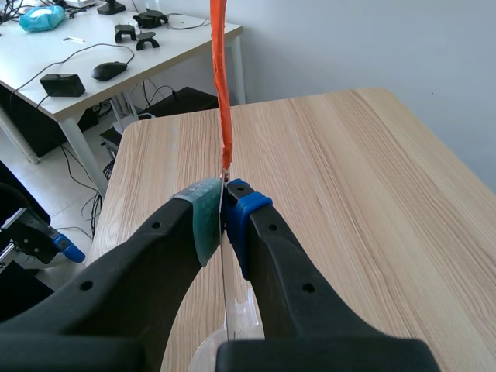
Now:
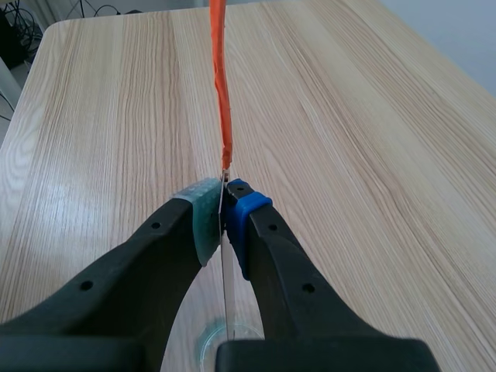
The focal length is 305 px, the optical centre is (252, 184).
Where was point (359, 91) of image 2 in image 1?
[366, 183]
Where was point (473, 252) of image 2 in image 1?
[450, 333]
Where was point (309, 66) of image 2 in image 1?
[326, 159]
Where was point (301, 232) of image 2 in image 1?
hidden
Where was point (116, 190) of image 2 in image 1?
hidden
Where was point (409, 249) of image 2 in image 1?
[395, 328]
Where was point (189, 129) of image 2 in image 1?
hidden
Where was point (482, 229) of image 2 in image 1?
[461, 313]
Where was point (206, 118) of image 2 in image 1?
hidden
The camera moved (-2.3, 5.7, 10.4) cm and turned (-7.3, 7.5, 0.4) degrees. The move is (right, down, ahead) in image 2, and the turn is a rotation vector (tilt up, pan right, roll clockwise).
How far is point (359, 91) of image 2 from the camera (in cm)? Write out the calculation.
In image 1: (366, 183)
Lens distortion: small
Corrected for the turn = (366, 183) rotated by (7.3, -7.5, -0.4) degrees = (323, 144)
Parallax in y = 144 − 91 = 53 px
Pixels from centre = 144 − 184 = -40 px
Depth = (focal length × move down − pixels from centre × move ahead) ÷ parallax = (305 × 5.7 − (-40) × 10.4) ÷ 53 = (1738.5 − (-416)) ÷ 53 = 2154.5 ÷ 53 = 40.7 cm
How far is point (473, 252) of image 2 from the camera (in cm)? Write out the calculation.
In image 1: (450, 333)
Lens distortion: small
Corrected for the turn = (450, 333) rotated by (7.3, -7.5, -0.4) degrees = (390, 278)
Parallax in x = 390 − 473 = -83 px
Pixels from centre = 390 − 252 = 138 px
Depth = (focal length × move right − pixels from centre × move ahead) ÷ parallax = (305 × (-2.3) − 138 × 10.4) ÷ (-83) = (-701.5 − 1435.2) ÷ (-83) = -2136.7 ÷ (-83) = 25.7 cm
